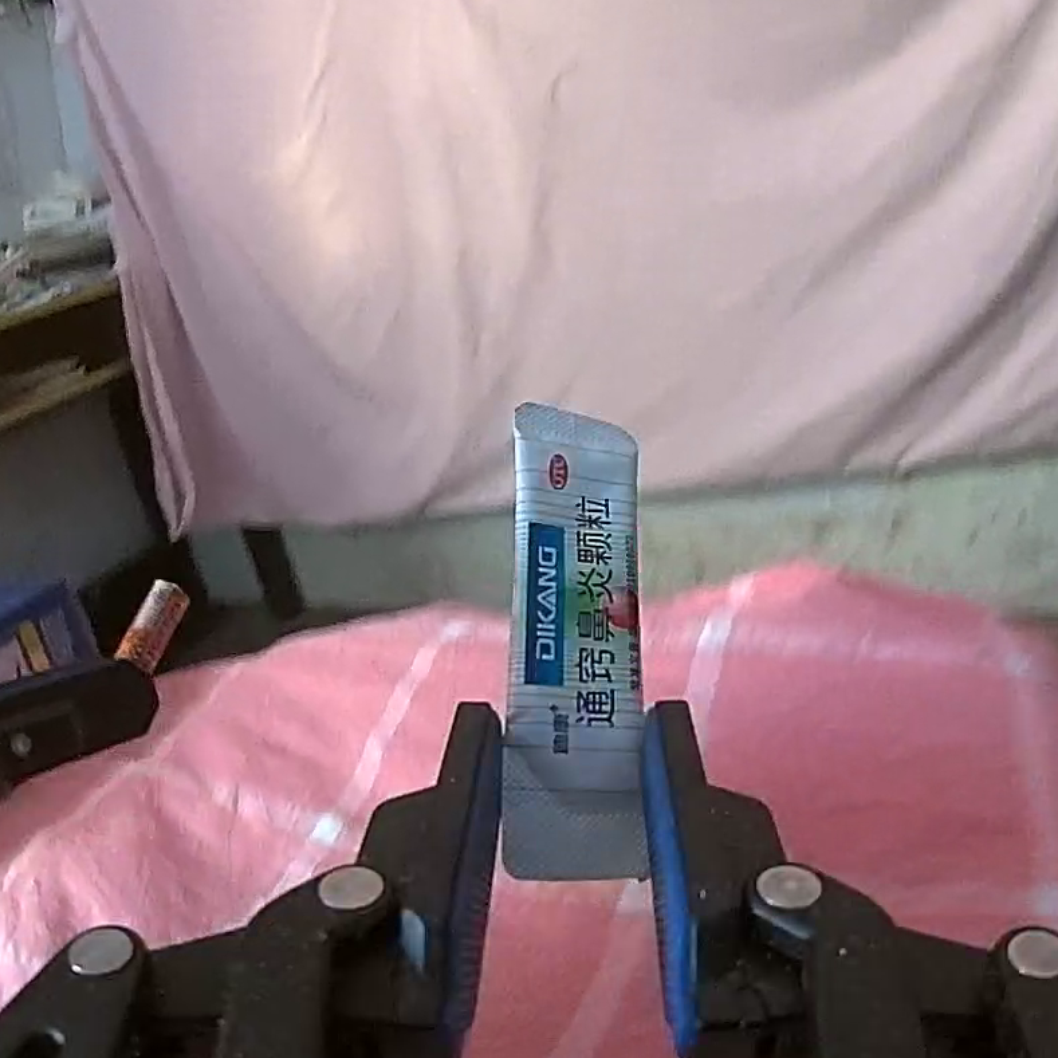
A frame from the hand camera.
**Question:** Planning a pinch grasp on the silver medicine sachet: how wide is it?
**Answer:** 0.7 inches.

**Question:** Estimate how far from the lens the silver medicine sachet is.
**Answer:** 5.0 inches.

